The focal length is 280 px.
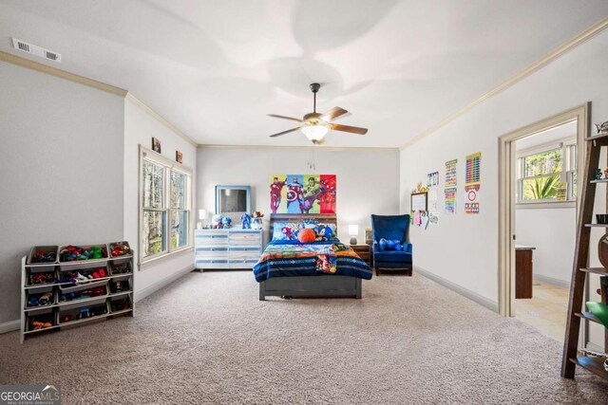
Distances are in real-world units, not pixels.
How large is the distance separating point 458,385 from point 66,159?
4.22 m

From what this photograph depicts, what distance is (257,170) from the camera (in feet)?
20.4

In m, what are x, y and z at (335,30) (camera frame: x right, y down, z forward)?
(0.26, -1.39, 2.24)

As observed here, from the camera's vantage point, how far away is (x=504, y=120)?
10.5ft

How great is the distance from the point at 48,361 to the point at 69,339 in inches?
16.6

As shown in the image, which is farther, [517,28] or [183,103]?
[183,103]

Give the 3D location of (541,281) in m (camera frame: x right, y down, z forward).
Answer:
(4.03, 1.33, 4.69)

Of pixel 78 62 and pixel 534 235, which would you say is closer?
pixel 78 62

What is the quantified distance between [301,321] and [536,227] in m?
4.48

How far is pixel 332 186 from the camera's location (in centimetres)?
628

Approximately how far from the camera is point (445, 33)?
7.44ft

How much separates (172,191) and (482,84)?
5.02 metres

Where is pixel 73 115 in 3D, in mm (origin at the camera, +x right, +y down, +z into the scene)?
(-2566, -974, 3090)

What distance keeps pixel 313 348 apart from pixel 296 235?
3186 millimetres

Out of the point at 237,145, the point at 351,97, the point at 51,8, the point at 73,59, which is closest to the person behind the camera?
the point at 51,8

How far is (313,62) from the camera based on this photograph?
270 centimetres

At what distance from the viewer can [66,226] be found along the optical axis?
9.92 ft

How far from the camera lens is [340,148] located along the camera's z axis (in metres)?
6.29

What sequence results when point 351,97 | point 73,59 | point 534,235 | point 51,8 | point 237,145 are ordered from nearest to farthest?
point 51,8 → point 73,59 → point 351,97 → point 534,235 → point 237,145

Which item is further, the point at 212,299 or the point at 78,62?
the point at 212,299

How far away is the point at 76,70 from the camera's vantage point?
9.68 feet

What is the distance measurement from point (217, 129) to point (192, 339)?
139 inches

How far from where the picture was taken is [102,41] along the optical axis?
7.98 feet
